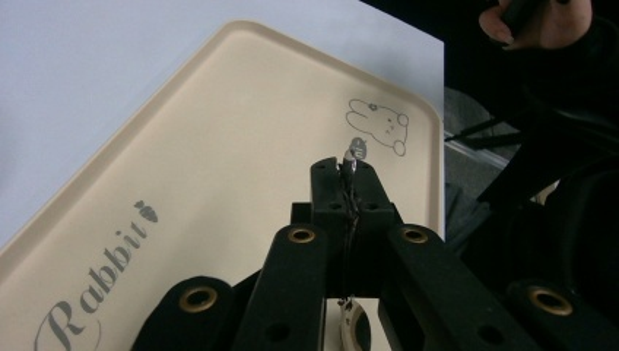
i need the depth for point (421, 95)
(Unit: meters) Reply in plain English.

It's about 0.383 metres away.

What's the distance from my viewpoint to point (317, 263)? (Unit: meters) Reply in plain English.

Looks like 0.063 metres.

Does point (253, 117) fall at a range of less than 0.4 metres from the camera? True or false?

true

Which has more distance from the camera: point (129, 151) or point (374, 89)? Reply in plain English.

Point (374, 89) sits farther back.

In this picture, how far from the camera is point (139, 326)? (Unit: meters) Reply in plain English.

0.178 metres or so.

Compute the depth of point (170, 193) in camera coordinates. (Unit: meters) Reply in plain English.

Estimated at 0.228 metres.

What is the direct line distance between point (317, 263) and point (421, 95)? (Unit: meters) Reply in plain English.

Best guess: 0.365 metres.

